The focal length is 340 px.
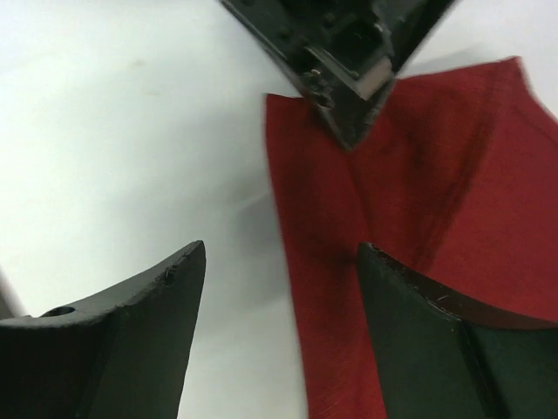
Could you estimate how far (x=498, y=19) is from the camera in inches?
7.95

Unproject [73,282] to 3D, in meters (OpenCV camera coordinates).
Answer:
(-0.100, 0.034, 0.161)

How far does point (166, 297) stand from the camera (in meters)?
0.101

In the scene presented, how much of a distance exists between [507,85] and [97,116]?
226mm

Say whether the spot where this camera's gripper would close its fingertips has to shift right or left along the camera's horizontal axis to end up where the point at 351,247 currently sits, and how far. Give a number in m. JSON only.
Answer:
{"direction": "right", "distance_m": 0.038}

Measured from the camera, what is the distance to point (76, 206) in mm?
159

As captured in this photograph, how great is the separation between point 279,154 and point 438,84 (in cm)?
10.2

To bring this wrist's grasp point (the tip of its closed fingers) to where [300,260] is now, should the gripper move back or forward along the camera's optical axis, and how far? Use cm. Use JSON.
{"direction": "forward", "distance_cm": 3.0}

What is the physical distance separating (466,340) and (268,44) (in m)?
0.083

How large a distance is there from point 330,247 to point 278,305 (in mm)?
43

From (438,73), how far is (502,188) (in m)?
0.081

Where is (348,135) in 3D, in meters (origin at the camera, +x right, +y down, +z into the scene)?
(0.031, -0.036, 0.162)

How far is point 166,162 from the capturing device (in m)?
0.166

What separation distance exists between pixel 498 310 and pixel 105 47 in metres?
0.182

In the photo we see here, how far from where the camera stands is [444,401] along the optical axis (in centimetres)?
7.4

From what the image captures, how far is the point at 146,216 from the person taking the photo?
166 millimetres

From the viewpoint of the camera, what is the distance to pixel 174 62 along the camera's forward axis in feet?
0.536

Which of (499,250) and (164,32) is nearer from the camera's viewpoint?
(164,32)

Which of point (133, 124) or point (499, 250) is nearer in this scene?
point (133, 124)

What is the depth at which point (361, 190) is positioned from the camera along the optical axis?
184mm

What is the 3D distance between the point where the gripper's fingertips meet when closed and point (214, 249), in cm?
4.2

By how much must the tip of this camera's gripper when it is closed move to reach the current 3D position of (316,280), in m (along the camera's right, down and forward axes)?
(0.019, 0.019, 0.030)

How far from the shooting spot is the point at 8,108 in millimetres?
150

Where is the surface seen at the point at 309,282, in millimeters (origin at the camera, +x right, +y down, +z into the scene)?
(14, 37, 179)
